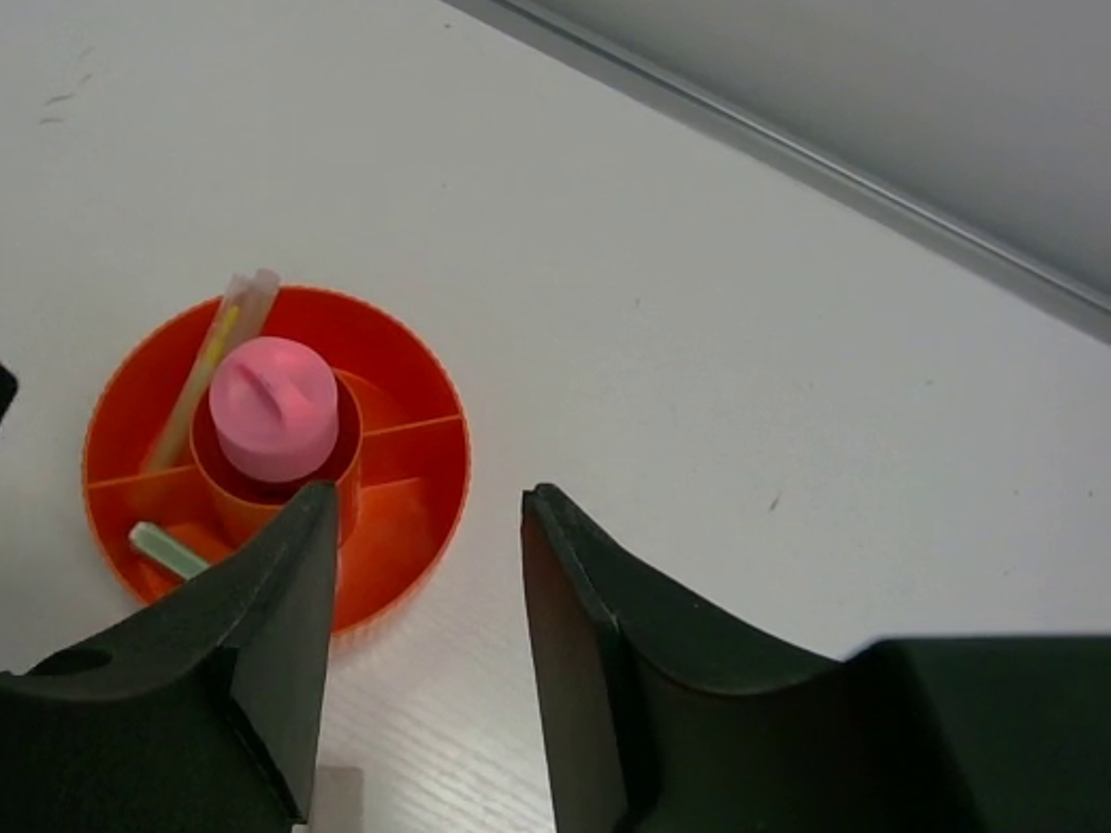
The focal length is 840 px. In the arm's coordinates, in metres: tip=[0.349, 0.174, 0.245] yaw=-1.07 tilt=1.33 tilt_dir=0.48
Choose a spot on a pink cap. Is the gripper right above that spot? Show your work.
Pink cap: at (274, 390)
Spot straight below the gripper: (376, 686)
Offset right in the picture ≈ -0.040 m
Offset up in the picture ≈ 0.069 m
Picture right, in the arm's axes = (cos(yaw), sin(yaw)) = (cos(-1.07), sin(-1.07)) = (0.480, -0.877)
Picture up, in the arm's axes = (-sin(yaw), cos(yaw)) = (0.877, 0.480)
Move = offset right * picture right + offset up * picture up = -0.040 * (0.480, -0.877) + 0.069 * (0.877, 0.480) = (0.041, 0.068) m
New position = tip + move = (0.349, 0.174) + (0.041, 0.068) = (0.390, 0.242) m
Distance to move = sqrt(0.041^2 + 0.068^2) = 0.079 m
Lined up (within 0.02 m)? 0.079 >= 0.02, so no
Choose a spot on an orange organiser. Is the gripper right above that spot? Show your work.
Orange organiser: at (397, 465)
Spot straight below the gripper: (376, 686)
Offset right in the picture ≈ 0.005 m
Offset up in the picture ≈ 0.084 m
Picture right, in the arm's axes = (cos(yaw), sin(yaw)) = (cos(-1.07), sin(-1.07)) = (0.480, -0.877)
Picture up, in the arm's axes = (-sin(yaw), cos(yaw)) = (0.877, 0.480)
Move = offset right * picture right + offset up * picture up = 0.005 * (0.480, -0.877) + 0.084 * (0.877, 0.480) = (0.076, 0.036) m
New position = tip + move = (0.349, 0.174) + (0.076, 0.036) = (0.425, 0.210) m
Distance to move = sqrt(0.076^2 + 0.036^2) = 0.084 m
Lined up (within 0.02 m)? 0.084 >= 0.02, so no
